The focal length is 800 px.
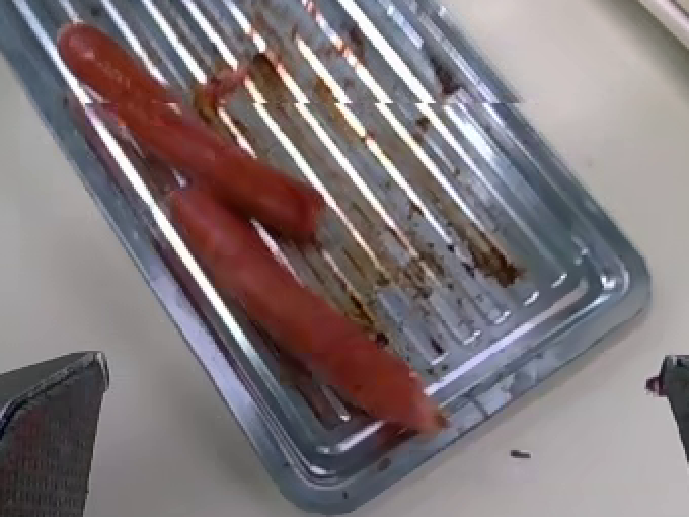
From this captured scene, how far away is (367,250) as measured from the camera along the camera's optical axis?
263 mm

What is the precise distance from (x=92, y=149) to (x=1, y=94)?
4.1 cm

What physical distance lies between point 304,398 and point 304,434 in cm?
1.2

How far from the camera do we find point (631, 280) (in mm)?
266

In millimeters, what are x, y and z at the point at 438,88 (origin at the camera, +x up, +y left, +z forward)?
(62, -34, 303)

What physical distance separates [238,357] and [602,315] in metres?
0.115

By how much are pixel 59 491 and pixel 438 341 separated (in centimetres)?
17.8

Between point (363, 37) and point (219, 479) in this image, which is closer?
point (219, 479)

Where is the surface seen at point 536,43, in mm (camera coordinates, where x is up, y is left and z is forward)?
(81, -72, 318)

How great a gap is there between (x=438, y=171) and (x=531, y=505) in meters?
0.118

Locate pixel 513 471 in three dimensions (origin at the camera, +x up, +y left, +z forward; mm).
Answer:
(-61, -48, 228)

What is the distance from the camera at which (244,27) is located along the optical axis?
12.12 inches

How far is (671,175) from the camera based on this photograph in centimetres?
29.0

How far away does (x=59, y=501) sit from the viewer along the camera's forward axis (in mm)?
79

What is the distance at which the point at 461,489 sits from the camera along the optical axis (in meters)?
0.223

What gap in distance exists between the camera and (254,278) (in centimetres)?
24.7

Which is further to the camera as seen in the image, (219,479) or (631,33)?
(631,33)

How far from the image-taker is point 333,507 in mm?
216

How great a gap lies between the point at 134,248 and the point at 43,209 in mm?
34

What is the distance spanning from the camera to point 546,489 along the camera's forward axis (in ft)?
0.741
